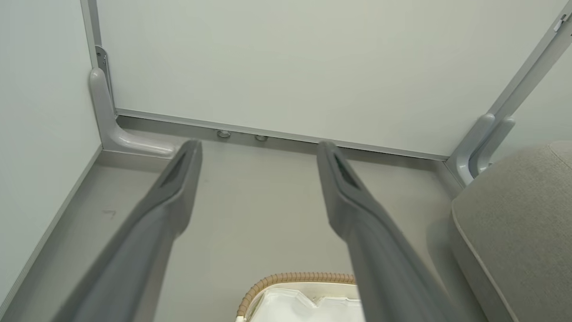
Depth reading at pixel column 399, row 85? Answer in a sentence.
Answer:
The estimated depth of pixel column 399, row 85 from the camera is 0.699 m.
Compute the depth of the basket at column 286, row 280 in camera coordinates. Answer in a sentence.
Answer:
The depth at the basket at column 286, row 280 is 0.407 m.
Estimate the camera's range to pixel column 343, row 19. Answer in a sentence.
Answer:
From the lens, pixel column 343, row 19 is about 0.575 m away.
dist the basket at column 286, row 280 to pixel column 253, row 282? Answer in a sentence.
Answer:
The basket at column 286, row 280 and pixel column 253, row 282 are 0.161 m apart.
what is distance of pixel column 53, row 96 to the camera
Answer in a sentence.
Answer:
Measured from the camera, pixel column 53, row 96 is 0.367 m away.
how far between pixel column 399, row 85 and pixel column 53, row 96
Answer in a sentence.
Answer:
A string stretched from pixel column 399, row 85 to pixel column 53, row 96 would measure 0.696 m.
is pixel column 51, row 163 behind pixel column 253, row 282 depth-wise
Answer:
Nope.
